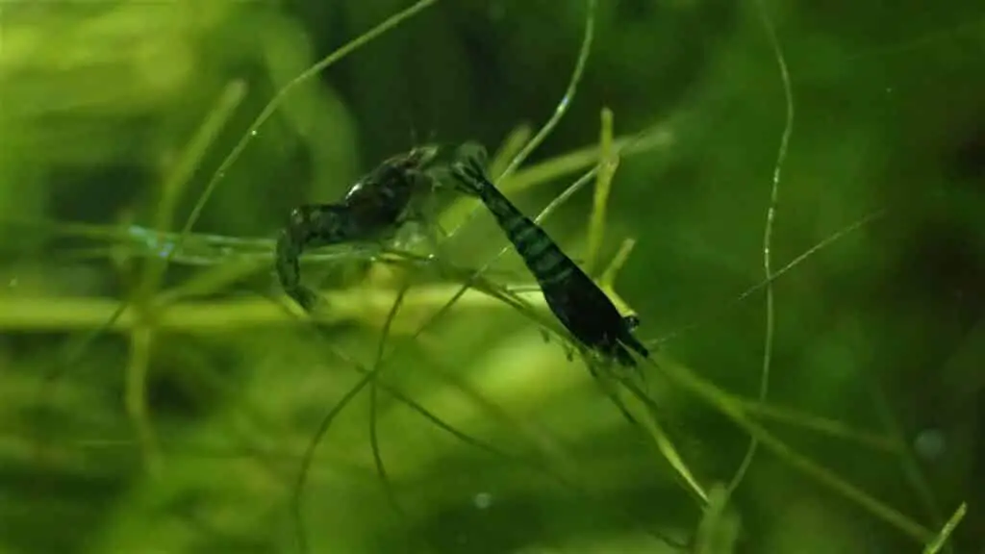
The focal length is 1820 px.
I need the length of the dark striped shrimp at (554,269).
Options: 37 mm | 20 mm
20 mm
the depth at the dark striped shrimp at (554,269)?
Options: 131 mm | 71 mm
131 mm
